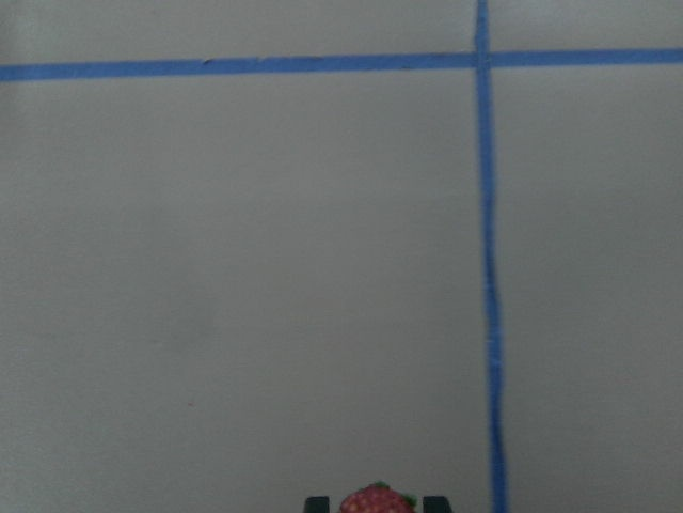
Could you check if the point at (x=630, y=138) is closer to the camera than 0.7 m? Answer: yes
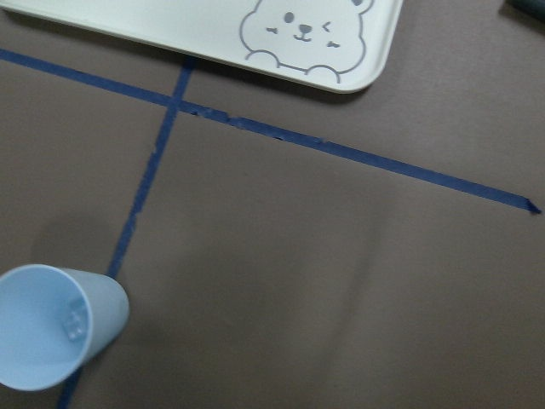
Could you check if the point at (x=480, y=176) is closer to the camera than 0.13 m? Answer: no
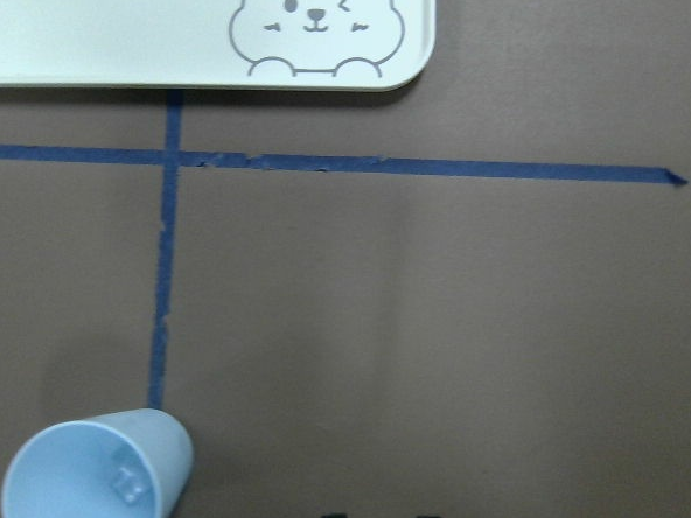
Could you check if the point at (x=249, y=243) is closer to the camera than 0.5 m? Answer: yes
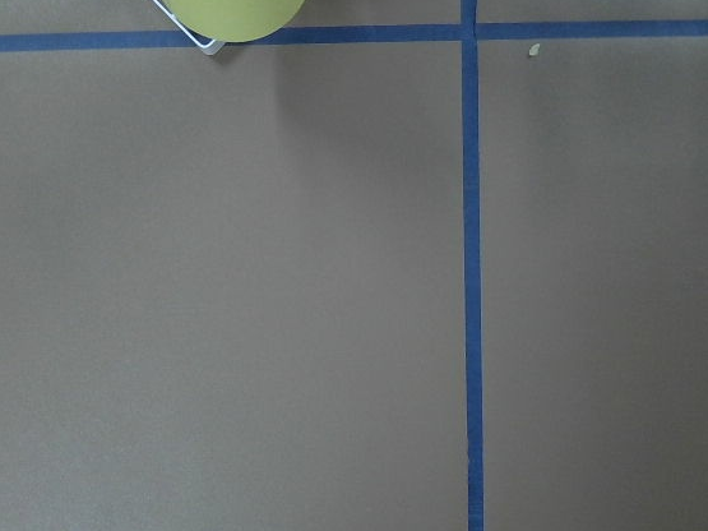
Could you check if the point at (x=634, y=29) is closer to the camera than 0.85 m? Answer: yes
